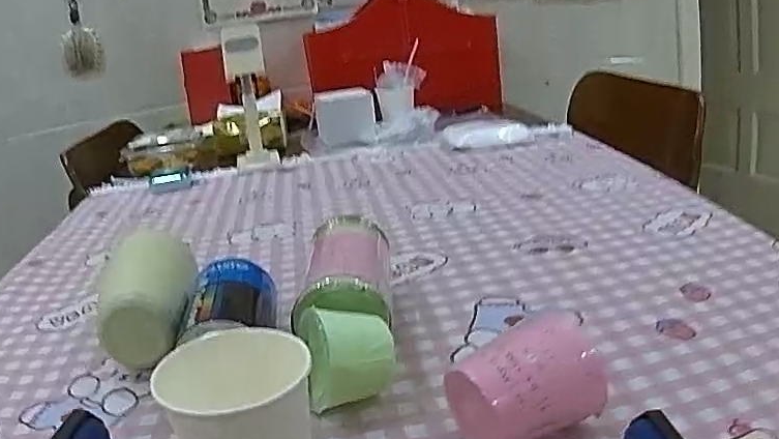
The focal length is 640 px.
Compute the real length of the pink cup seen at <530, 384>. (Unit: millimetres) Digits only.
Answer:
83
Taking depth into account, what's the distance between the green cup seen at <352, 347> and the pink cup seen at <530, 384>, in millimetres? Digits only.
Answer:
108
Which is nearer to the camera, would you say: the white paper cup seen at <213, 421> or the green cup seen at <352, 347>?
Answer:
white paper cup
